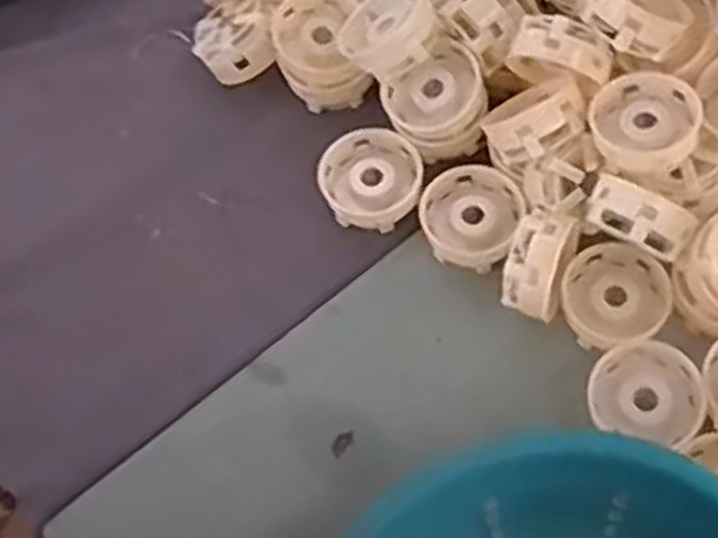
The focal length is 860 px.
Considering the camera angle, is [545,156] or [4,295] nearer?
[545,156]

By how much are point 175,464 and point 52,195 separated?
21.2 centimetres

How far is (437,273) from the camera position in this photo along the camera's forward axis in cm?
57.5

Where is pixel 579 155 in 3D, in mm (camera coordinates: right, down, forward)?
(142, -73, 535)

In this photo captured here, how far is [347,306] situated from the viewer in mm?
573

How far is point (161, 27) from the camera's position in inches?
27.61

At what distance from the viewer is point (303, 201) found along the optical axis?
0.61m

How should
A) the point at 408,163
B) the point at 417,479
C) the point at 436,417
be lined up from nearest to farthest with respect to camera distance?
the point at 417,479 → the point at 436,417 → the point at 408,163

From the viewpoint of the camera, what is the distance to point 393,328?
22.17 inches

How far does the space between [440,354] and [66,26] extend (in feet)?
1.32

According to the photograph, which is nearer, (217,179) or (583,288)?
(583,288)

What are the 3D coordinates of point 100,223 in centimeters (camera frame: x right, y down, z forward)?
(-17.0, -3.2, 62.0)

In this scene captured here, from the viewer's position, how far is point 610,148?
50.7cm

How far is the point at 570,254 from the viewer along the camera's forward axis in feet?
1.76

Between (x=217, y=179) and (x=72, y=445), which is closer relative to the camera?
(x=72, y=445)

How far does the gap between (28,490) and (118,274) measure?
141mm

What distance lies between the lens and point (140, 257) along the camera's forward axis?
612mm

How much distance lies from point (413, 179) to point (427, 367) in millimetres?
129

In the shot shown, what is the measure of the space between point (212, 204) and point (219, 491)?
0.20 meters

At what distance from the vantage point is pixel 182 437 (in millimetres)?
556

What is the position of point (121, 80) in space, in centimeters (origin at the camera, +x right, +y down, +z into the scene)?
(-17.3, -14.3, 67.7)

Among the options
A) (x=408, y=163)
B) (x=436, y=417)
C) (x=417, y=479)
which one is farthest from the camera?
(x=408, y=163)

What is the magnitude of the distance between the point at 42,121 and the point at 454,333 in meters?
0.34
